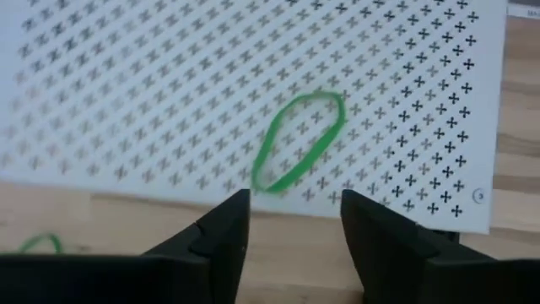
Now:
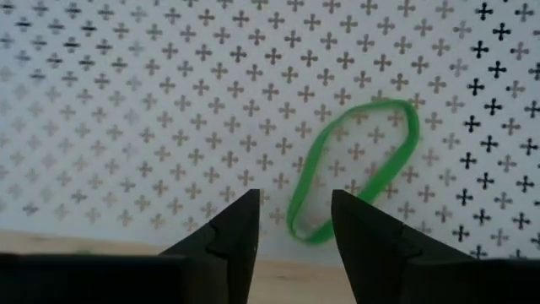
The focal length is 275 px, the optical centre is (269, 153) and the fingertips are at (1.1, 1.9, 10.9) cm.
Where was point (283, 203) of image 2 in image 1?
[249, 164]
